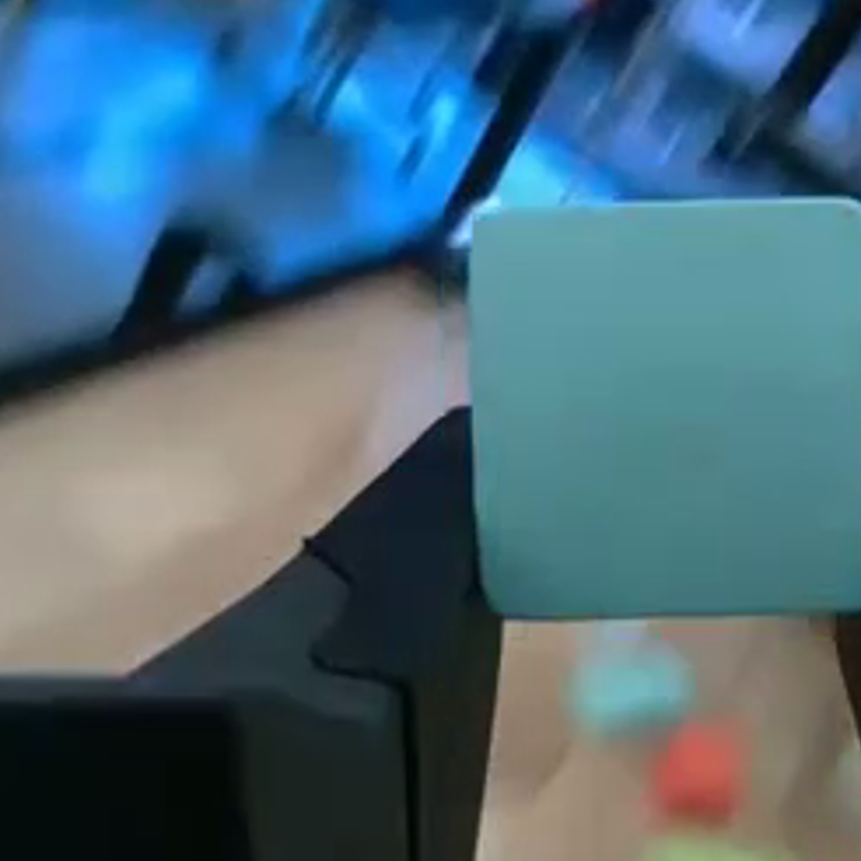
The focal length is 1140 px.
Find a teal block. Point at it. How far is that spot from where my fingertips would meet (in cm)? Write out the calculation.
Where the fingertips would meet: pixel (672, 471), depth ≈ 11.0 cm
Teal block: pixel (677, 316), depth ≈ 8.4 cm
Ahead = object depth − fingertip depth = 8.4 − 11.0 = -2.6 cm
Right of the fingertips ≈ -0.2 cm
Down from the fingertips ≈ -1.6 cm
Distance = √(ahead² + right² + down²) = √((-2.6)² + (-0.2)² + (-1.6)²) = 3.1 cm
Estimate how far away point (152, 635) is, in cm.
46.3
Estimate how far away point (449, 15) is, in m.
3.369
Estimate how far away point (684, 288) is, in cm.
8.4
